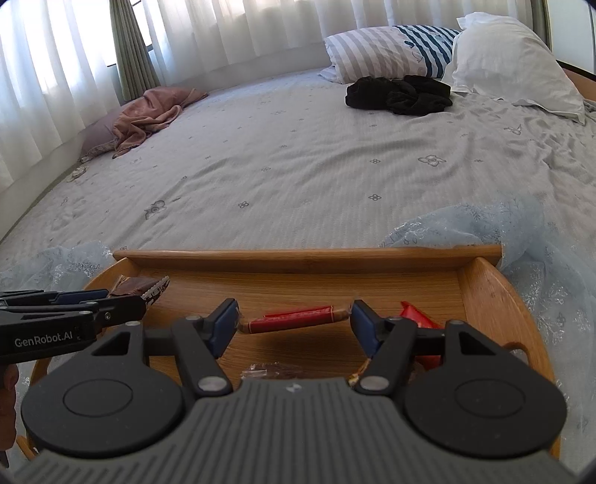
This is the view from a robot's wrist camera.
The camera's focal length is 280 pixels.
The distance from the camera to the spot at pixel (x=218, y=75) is 51.6 inches.
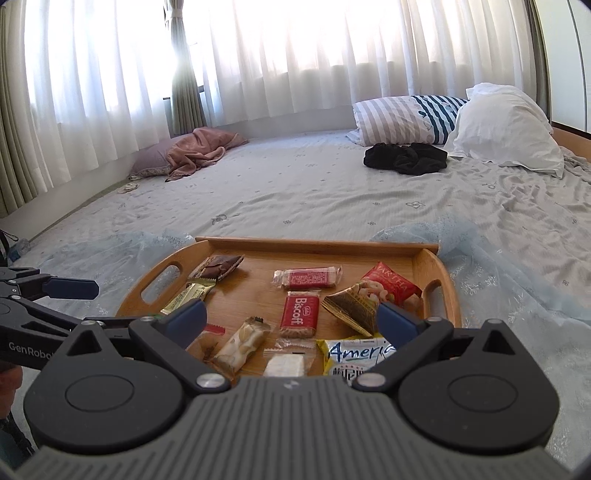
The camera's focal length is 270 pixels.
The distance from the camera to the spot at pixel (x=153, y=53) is 49.3 inches.
